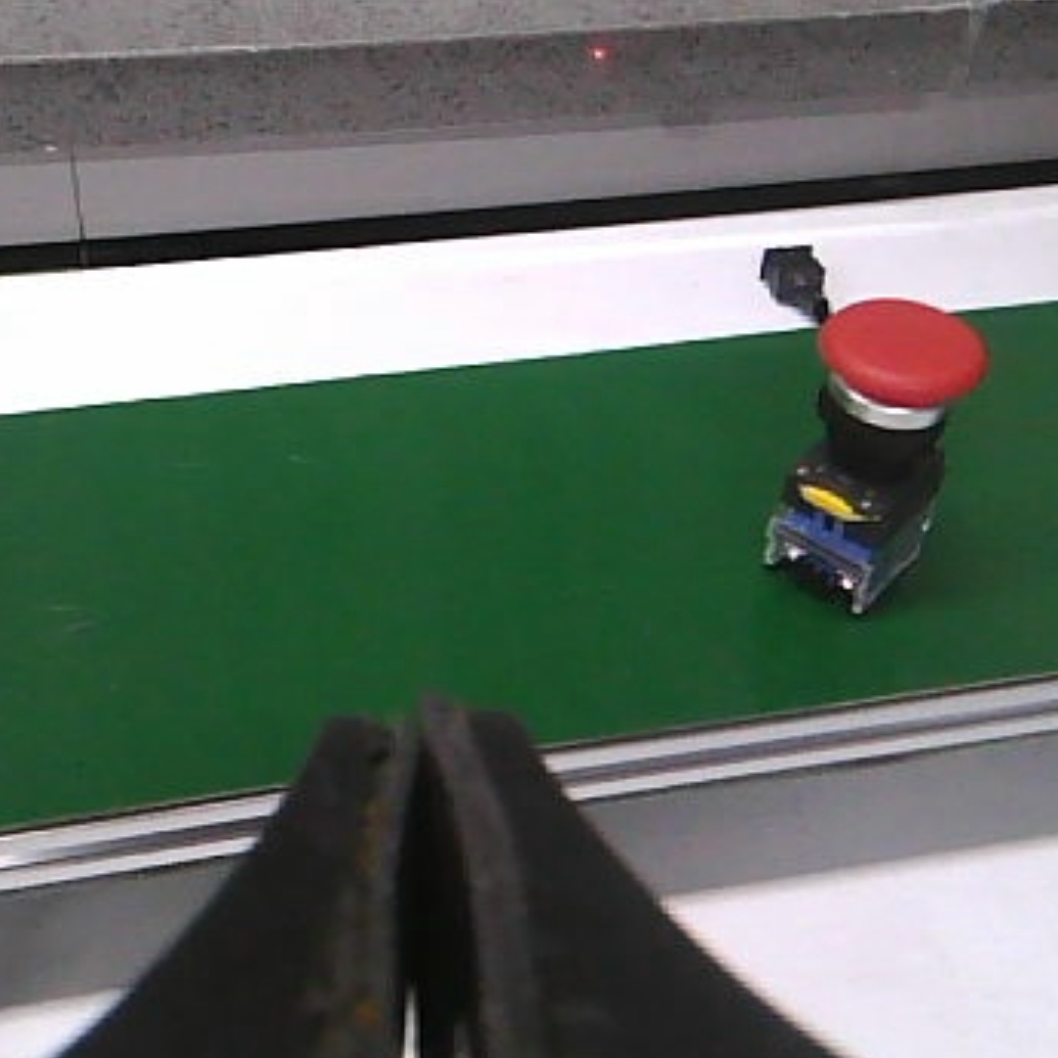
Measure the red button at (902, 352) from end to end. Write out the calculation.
Real span ≈ 3.7 cm
Endpoints: (823, 352), (985, 352)
Span in pixels = 985 - 823 = 162 px
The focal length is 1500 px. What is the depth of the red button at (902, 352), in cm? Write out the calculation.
Depth = focal length × real span / span in pixels = 1500 × 3.7 / 162 = 34.3 cm
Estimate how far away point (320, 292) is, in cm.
61.9
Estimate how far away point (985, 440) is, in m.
0.45
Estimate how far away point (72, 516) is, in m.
0.41
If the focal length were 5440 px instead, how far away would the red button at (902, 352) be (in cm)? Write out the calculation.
Depth = focal length × real span / span in pixels = 5440 × 3.7 / 162 = 124.2 cm
